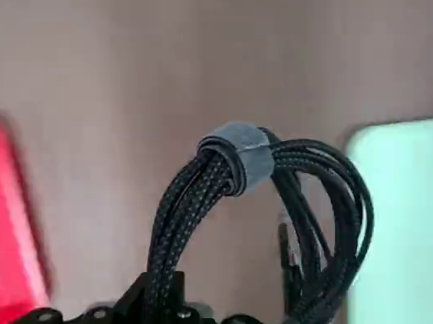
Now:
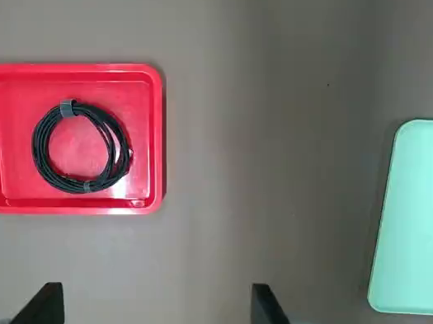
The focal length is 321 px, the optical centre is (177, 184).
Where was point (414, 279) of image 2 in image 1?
[404, 323]
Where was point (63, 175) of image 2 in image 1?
out of view
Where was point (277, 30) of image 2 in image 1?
[173, 31]
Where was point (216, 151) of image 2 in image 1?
[119, 216]
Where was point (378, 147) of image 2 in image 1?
hidden
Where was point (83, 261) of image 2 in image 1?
out of view
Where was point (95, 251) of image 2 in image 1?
out of view
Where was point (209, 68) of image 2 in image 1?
[85, 101]
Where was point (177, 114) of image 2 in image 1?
[51, 174]
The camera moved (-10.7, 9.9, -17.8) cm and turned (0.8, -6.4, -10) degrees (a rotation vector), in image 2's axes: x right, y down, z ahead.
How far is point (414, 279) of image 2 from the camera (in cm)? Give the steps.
Same point in image 1: (404, 323)
Lens distortion: small
With the camera's turn undone = (404, 323) rotated by (-0.8, 6.4, 10) degrees = (432, 385)
Disparity in y = 385 − 279 = 106 px
Pixels from centre = 385 − 184 = 201 px
Depth = (focal length × move down − pixels from centre × move ahead) / disparity = (321 × 9.9 − 201 × (-17.8)) / 106 = (3177.9 − (-3577.8)) / 106 = 6755.7 / 106 = 63.7 cm
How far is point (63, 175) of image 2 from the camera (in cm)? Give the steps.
Same point in image 1: out of view, so can't triangulate
Estimated depth ≈ 60.5 cm
